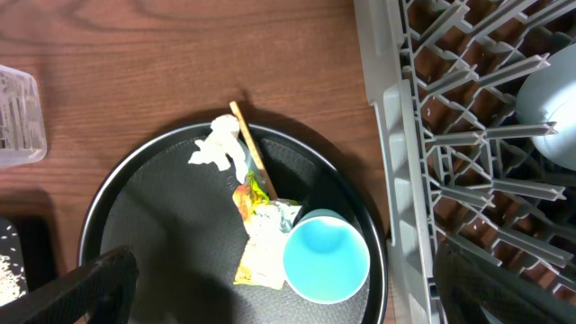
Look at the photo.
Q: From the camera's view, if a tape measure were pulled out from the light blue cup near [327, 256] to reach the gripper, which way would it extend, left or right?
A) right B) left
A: B
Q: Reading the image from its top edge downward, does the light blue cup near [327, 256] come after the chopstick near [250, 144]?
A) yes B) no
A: A
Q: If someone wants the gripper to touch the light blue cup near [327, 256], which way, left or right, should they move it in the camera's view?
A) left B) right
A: B
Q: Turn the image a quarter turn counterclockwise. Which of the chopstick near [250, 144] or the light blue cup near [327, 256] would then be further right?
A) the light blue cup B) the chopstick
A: A
